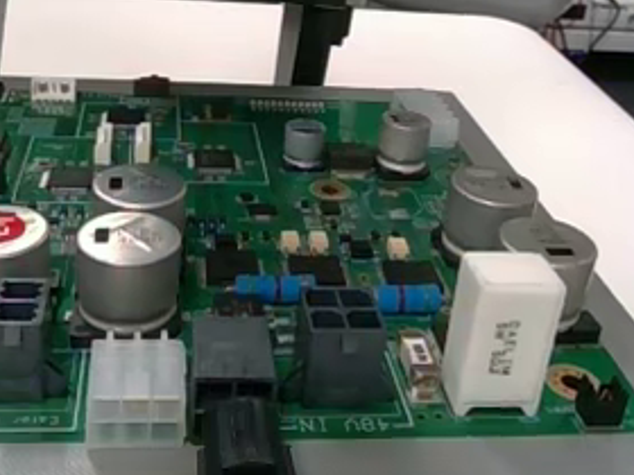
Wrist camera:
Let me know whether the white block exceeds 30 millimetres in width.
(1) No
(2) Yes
(1) No
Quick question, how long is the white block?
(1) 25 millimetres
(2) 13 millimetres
(1) 25 millimetres
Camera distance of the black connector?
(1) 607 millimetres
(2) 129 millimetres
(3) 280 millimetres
(2) 129 millimetres
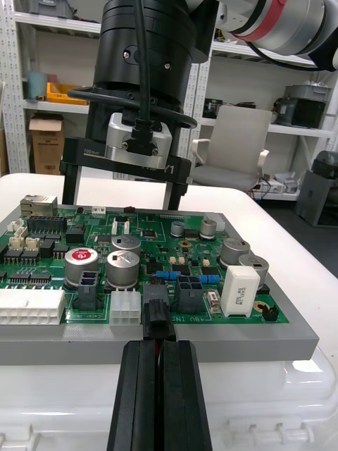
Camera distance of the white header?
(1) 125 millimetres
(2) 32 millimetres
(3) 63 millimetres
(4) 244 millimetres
(1) 125 millimetres
